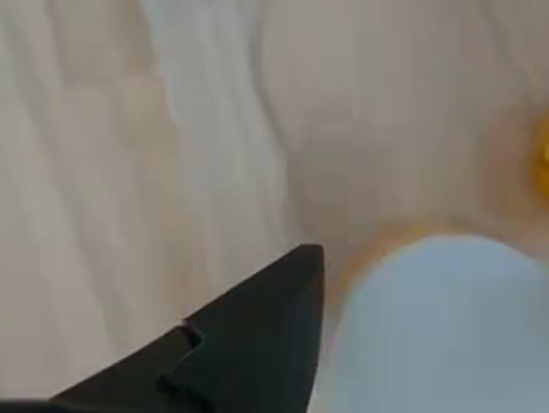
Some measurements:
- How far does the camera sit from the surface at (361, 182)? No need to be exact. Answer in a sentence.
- In camera coordinates, the surface at (361, 182) has a depth of 7 in.
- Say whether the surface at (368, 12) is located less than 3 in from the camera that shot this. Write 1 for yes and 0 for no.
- 0
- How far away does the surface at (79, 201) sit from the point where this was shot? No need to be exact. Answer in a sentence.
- In camera coordinates, the surface at (79, 201) has a depth of 7 in.
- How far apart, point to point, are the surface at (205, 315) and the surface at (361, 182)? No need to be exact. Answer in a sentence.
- distance from the surface at (205, 315) to the surface at (361, 182) is roughly 4 in
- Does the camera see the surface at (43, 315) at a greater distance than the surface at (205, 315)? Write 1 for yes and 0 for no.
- 1
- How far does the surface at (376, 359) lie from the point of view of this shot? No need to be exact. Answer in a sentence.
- The surface at (376, 359) sits 4 in from the camera.
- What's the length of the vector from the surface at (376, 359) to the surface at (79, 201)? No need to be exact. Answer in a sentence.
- The surface at (376, 359) and the surface at (79, 201) are 4 in apart.
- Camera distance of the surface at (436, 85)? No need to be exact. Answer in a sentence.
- The estimated depth of the surface at (436, 85) from the camera is 7 in.
